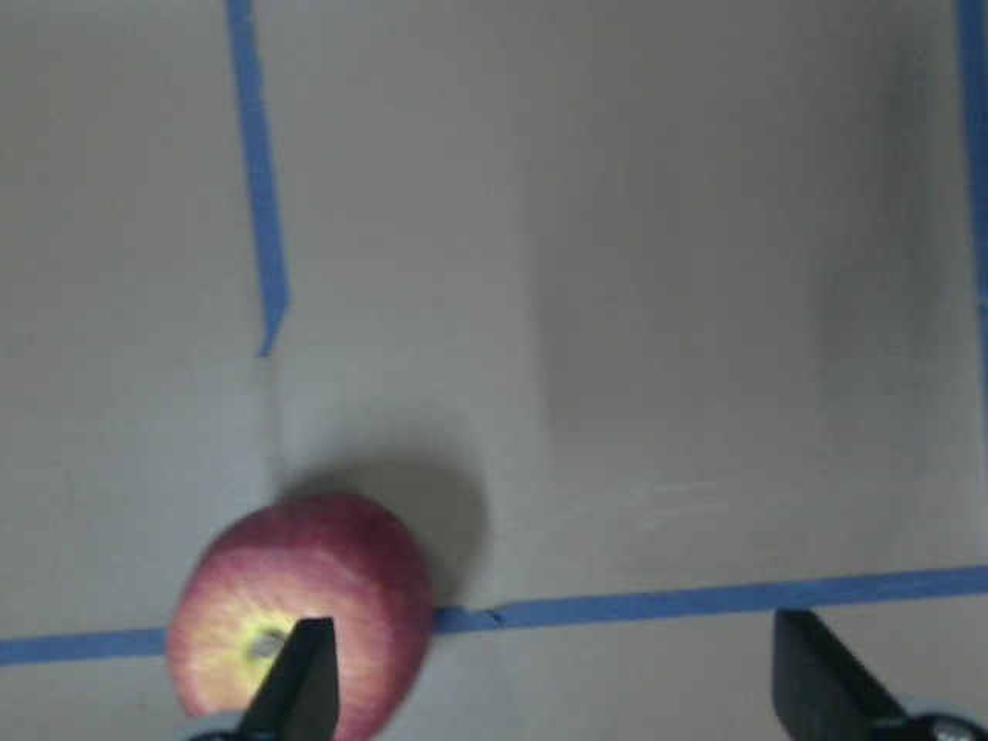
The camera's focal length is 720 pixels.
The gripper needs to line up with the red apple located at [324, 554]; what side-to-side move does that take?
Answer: left by 6.0 cm
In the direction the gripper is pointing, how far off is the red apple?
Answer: approximately 4.0 cm
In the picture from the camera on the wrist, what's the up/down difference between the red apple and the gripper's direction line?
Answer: up by 0.2 cm
